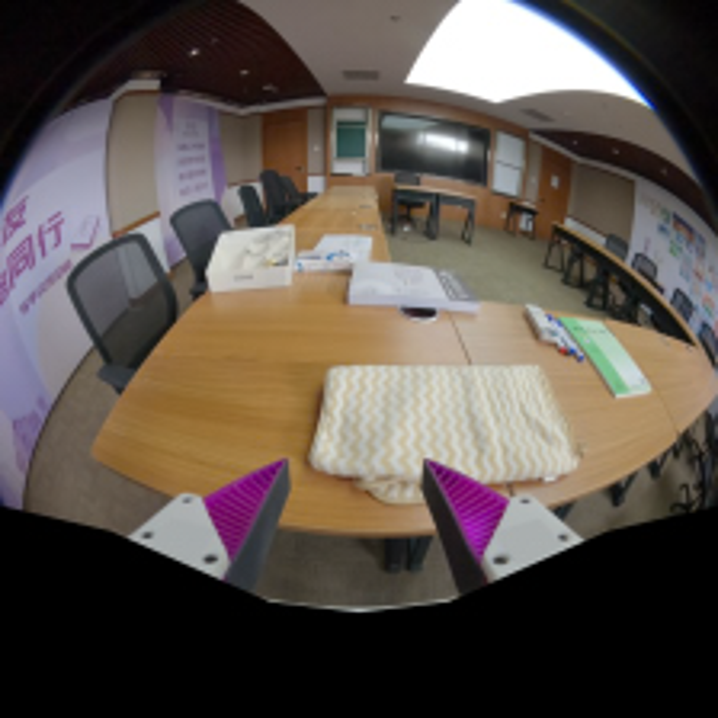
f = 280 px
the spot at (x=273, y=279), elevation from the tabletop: 2.0 cm
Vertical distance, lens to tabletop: 28.2 cm
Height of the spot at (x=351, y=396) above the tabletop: 2.4 cm
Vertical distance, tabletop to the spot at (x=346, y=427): 2.1 cm
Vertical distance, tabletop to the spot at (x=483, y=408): 2.8 cm
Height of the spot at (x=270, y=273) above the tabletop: 3.4 cm
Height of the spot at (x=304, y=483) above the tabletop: 0.0 cm
